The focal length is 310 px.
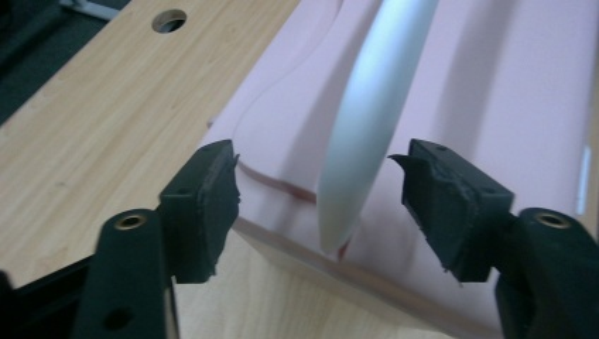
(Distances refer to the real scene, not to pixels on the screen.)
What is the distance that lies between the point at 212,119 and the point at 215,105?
0.074 ft

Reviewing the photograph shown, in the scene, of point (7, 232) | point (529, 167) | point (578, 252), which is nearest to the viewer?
point (578, 252)

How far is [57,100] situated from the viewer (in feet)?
1.21

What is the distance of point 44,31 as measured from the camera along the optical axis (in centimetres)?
146.8

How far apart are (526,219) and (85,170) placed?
37.4 cm

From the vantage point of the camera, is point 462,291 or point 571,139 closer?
point 462,291

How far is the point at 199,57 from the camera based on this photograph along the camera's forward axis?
1.257ft

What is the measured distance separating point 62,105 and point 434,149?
0.43 m

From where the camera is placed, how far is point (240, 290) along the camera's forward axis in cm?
25.1

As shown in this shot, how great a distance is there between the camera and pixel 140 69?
382 mm

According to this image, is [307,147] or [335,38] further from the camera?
[335,38]

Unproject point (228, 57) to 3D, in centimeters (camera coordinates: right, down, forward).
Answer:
(-8.8, -13.9, 37.8)

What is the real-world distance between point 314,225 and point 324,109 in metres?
0.07

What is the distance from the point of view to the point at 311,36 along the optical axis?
20.1 centimetres

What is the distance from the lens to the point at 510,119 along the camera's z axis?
0.522ft

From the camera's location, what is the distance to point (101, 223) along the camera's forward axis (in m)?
0.29

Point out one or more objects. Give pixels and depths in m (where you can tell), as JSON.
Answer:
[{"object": "pink lid", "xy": [496, 85], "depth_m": 0.169}, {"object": "white handle", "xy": [370, 106]}]

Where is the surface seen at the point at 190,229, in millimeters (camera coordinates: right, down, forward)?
(-27, 15, 76)
